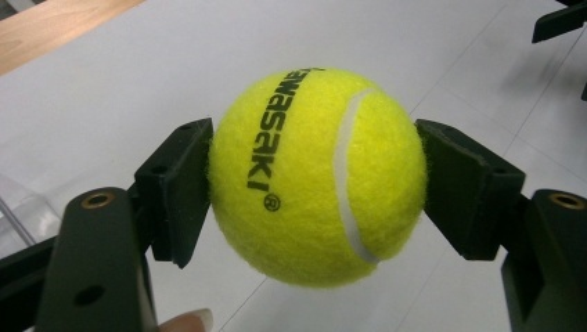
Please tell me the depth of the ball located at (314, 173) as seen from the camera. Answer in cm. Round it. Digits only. 8
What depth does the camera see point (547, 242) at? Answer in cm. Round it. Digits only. 6
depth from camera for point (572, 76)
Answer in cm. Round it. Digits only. 34
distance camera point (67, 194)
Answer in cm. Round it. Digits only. 23
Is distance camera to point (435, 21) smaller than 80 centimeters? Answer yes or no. Yes.
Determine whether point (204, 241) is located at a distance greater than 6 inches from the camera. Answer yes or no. Yes.
